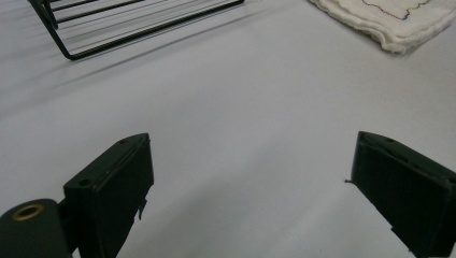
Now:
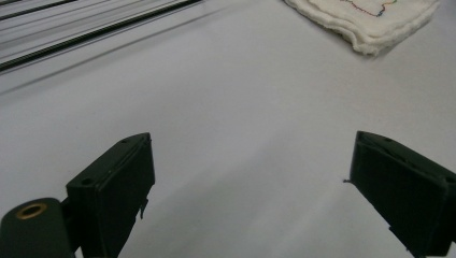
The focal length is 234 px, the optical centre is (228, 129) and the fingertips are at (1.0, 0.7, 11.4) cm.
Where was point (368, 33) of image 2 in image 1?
[396, 34]
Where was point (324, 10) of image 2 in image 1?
[354, 13]
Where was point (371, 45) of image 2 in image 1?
[399, 44]
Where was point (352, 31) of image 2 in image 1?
[381, 32]
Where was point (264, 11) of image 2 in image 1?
[298, 14]
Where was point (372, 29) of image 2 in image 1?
[399, 30]
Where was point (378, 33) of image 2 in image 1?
[405, 34]
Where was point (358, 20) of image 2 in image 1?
[386, 23]
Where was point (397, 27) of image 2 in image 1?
[422, 29]
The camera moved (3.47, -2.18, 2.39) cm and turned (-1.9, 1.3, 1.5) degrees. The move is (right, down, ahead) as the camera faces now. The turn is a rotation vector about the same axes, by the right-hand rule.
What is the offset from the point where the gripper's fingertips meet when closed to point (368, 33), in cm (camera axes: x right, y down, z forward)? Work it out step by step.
Match in image 1: (396, 34)
Lens distortion: small
With the camera's turn undone = (396, 34) rotated by (1.9, -1.3, -1.5) degrees = (388, 22)
Parallax in x = 388 - 368 = 20 px
Pixels from centre = 388 - 228 = 160 px
Depth = (focal length * move right - pixels from centre * move ahead) / parallax = (234 * 3.47 - 160 * 2.39) / 20 = (811.98 - 382.4) / 20 = 429.58 / 20 = 21.5 cm
Right of the camera: about 13.0 cm
Down from the camera: about -8.9 cm
Offset = (right, down, depth) - fingertips = (13.0, -8.9, 21.5) - (1.0, 0.7, 11.4) = (12.0, -9.6, 10.1) cm
Is that point where the fingertips would close? no
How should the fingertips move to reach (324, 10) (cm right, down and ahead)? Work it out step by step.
Match in image 1: (354, 13)
Lens distortion: small
With the camera's turn undone = (354, 13) rotated by (1.9, -1.3, -1.5) degrees = (346, 1)
Parallax in x = 346 - 324 = 22 px
Pixels from centre = 346 - 228 = 118 px
Depth = (focal length * move right - pixels from centre * move ahead) / parallax = (234 * 3.47 - 118 * 2.39) / 22 = (811.98 - 282.02) / 22 = 529.96 / 22 = 24.1 cm
Right of the camera = (x - centre x) * depth / focal length = (324 - 228) * 24.1 / 234 = 9.9 cm
Down from the camera = (y - centre y) * depth / focal length = (10 - 129) * 24.1 / 234 = -12.3 cm
Offset = (right, down, depth) - fingertips = (9.9, -12.3, 24.1) - (1.0, 0.7, 11.4) = (8.9, -13.0, 12.7) cm
Is that point where the fingertips would close? no
